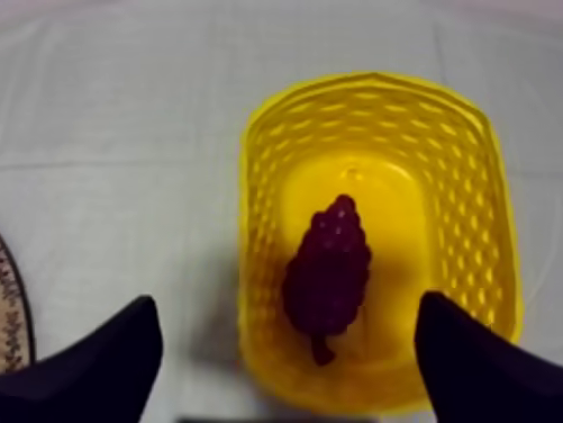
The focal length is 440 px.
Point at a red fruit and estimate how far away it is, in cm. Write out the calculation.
Location: (328, 266)
Edges: (292, 259), (363, 296)
Apparent span = √((363 - 292)² + (296 - 259)²) = 80 px
Physical span ≈ 5.9 cm
Depth = focal length × physical span / apparent span = 440 × 5.9 / 80 = 32.5 cm
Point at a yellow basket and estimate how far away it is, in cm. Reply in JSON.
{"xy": [375, 137], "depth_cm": 34.9}
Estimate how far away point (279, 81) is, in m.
0.395
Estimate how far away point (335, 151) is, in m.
0.366
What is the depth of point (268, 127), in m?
0.286
